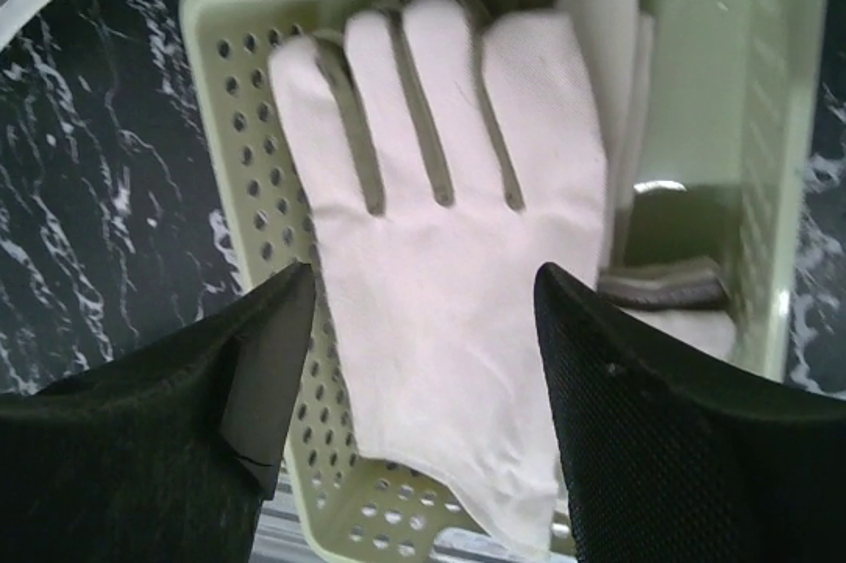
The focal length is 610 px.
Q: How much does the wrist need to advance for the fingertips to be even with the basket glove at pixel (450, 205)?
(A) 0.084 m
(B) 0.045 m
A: A
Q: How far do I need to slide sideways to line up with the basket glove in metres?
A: right 0.009 m
